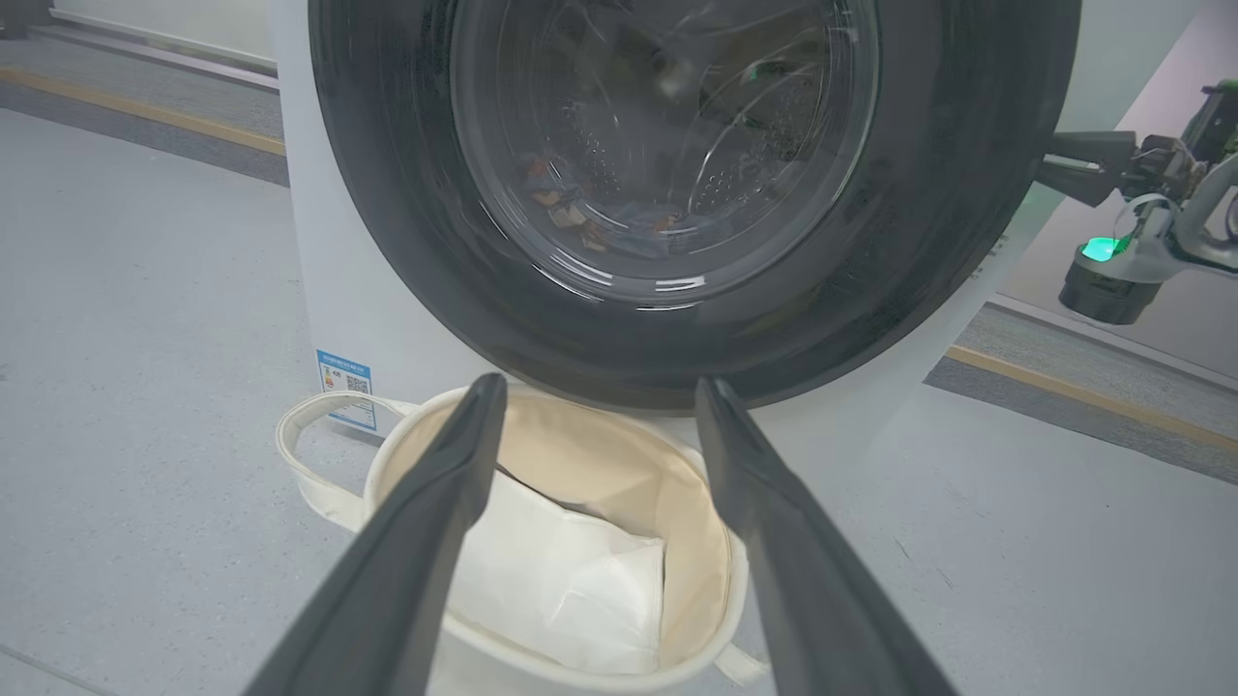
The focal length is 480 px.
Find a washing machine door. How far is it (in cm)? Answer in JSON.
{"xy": [928, 222], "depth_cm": 30.1}
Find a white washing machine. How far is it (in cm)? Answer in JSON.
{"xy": [319, 243], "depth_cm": 45.1}
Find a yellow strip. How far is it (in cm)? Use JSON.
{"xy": [1083, 396], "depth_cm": 108.2}
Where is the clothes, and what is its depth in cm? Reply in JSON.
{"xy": [580, 207], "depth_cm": 47.1}
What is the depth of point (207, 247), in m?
0.896
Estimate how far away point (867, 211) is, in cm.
32.6
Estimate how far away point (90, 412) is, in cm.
56.1
